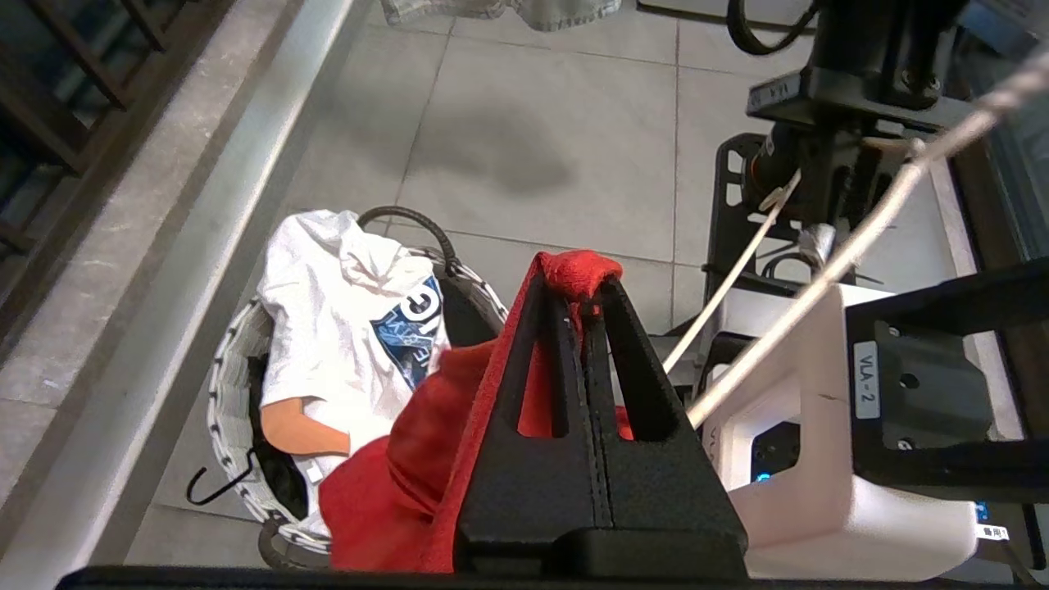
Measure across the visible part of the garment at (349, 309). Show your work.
True span ≈ 21.6 cm
Edge pixels: (301, 398), (388, 239)
Apparent span = sqrt((388 - 301)^2 + (398 - 239)^2) = 181 px
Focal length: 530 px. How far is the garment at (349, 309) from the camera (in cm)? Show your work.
Depth = focal length * true span / apparent span = 530 * 21.6 / 181 = 63.2 cm
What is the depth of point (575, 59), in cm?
140.1
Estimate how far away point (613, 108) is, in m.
1.328
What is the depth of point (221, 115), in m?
0.880
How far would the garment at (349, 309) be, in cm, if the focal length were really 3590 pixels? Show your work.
Depth = focal length * true span / apparent span = 3590 * 21.6 / 181 = 428.4 cm
